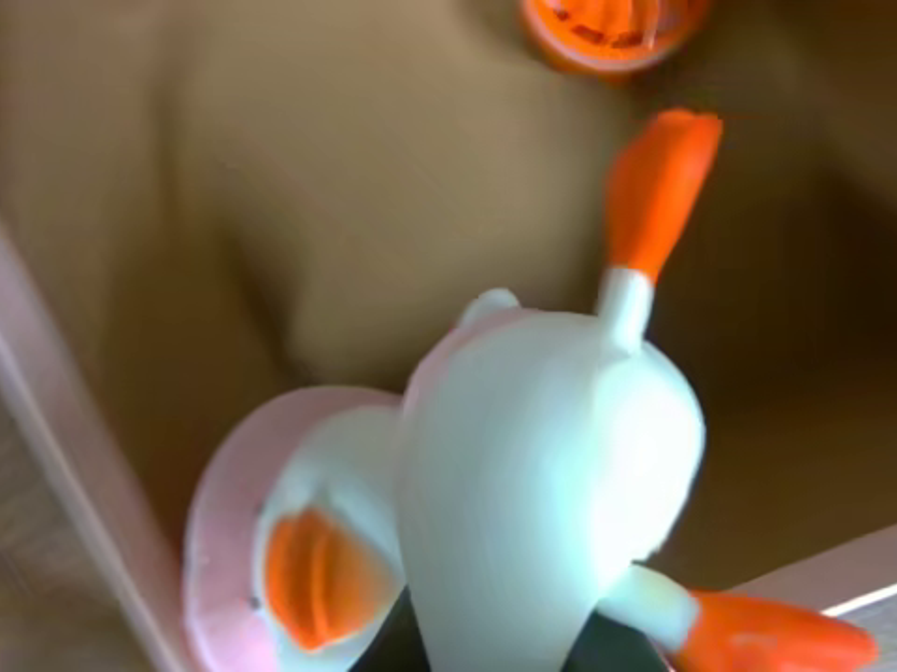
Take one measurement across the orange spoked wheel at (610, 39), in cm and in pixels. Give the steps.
Real size: about 4.1 cm
Endpoints: (533, 39), (686, 39)
Apparent size = 686 - 533 = 153 px
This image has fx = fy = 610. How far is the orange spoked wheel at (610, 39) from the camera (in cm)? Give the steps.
Distance = focal length * real size / apparent size = 610 * 4.1 / 153 = 16.3 cm
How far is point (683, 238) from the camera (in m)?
0.190
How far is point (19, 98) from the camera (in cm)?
18.8
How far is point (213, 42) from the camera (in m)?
0.187
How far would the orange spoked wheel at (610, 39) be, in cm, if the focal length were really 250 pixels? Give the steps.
Distance = focal length * real size / apparent size = 250 * 4.1 / 153 = 6.7 cm
